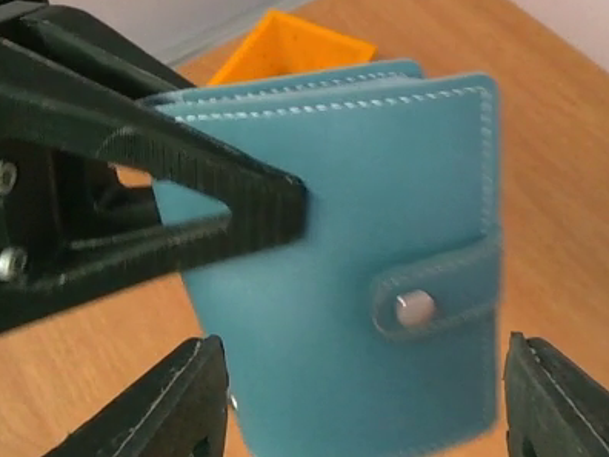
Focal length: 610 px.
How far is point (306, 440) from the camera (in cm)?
15.8
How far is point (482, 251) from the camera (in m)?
0.144
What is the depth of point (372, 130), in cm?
13.2
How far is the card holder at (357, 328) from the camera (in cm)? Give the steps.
True size ≈ 7.7 cm
Edge pixels: (190, 293), (500, 248)
Size in the image = √((500 - 190)² + (293 - 248)²) = 313 px
Depth = focal length · true size / size in the image = 610 · 7.7 / 313 = 15.0 cm
